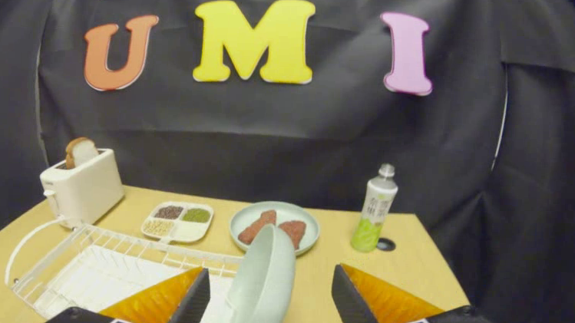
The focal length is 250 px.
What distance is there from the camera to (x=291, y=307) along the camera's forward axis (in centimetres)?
33.8

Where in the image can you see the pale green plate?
[256,302]

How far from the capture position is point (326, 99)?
2.319 ft

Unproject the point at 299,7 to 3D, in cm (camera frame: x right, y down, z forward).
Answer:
(4.3, -54.0, 60.8)

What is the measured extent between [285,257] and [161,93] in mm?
722

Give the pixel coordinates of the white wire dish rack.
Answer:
(82, 260)

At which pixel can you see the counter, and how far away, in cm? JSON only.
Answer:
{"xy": [420, 260], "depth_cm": 46.8}

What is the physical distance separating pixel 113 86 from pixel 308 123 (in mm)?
689

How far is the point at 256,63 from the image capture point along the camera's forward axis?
675 millimetres

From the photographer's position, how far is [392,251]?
1.659ft

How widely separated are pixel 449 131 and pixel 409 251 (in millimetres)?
487

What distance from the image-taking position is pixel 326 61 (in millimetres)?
671

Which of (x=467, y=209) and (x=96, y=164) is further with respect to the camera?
(x=467, y=209)

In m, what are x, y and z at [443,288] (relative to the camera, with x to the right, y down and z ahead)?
(0.328, 0.290, 0.364)

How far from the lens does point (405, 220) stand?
2.158 feet

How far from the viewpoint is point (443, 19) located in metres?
0.565

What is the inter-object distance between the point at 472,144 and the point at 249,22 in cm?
87.3

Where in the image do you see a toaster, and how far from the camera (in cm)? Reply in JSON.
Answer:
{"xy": [82, 188], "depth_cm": 43.2}

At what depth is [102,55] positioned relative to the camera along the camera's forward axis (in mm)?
612

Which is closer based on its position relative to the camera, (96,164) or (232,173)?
(96,164)
